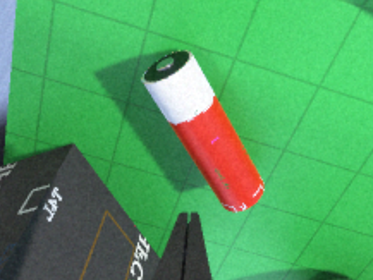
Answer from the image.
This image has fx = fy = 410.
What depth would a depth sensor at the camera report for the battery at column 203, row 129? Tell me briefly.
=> It's 155 mm away.
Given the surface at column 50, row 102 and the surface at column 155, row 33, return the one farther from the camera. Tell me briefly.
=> The farther one is the surface at column 50, row 102.
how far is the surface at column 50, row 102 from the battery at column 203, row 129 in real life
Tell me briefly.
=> Just about 71 mm.
